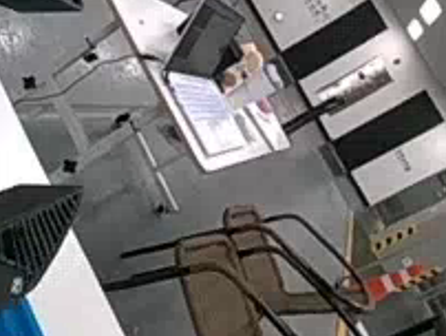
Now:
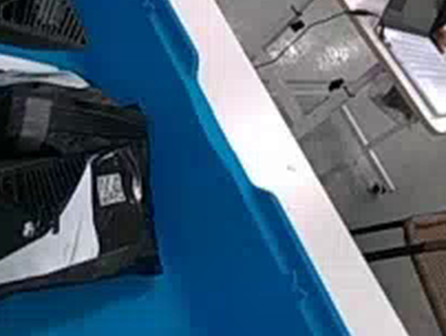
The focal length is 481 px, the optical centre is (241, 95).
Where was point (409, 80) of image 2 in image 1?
[187, 123]
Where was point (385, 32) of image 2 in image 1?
[170, 76]
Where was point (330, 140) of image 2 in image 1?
[121, 160]
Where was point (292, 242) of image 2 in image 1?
[29, 323]
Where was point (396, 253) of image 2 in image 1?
[166, 275]
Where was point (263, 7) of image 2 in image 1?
[63, 20]
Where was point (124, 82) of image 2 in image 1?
out of view
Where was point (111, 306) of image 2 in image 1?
out of view
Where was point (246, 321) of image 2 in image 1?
out of view
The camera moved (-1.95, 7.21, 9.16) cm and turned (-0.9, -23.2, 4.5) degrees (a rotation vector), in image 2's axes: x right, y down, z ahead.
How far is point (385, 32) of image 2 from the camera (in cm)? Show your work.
Match in image 1: (170, 76)
Lens distortion: small
Without the rotation = (170, 76) rotated by (0.9, 23.2, -4.5) degrees = (366, 66)
Parallax in y = 66 − 32 = 34 px
Pixels from centre = 66 − 95 = -29 px
Depth = (focal length × move down − pixels from centre × move ahead) ÷ parallax = (481 × 7.21 − (-29) × 9.16) ÷ 34 = (3468.01 − (-265.64)) ÷ 34 = 3733.65 ÷ 34 = 109.8 cm
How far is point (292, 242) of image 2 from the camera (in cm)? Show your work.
Match in image 1: (29, 323)
Lens distortion: small
Without the rotation = (29, 323) rotated by (0.9, 23.2, -4.5) degrees = (253, 304)
Parallax in y = 304 − 242 = 62 px
Pixels from centre = 304 − 95 = 209 px
Depth = (focal length × move down − pixels from centre × move ahead) ÷ parallax = (481 × 7.21 − 209 × 9.16) ÷ 62 = (3468.01 − 1914.44) ÷ 62 = 1553.57 ÷ 62 = 25.1 cm
